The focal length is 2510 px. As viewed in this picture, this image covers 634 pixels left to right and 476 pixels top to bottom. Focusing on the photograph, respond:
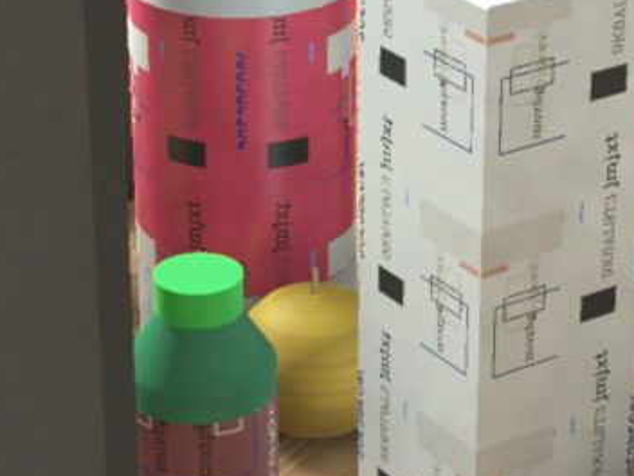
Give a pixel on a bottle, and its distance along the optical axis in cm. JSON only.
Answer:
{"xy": [206, 426], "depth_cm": 83.9}

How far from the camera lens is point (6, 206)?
55.6 centimetres

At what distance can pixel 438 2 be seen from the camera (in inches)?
31.25

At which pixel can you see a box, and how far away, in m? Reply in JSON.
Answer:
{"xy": [501, 233], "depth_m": 0.811}

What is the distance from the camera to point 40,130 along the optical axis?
1.736ft

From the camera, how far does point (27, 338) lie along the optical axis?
22.20 inches

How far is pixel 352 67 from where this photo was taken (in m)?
0.963
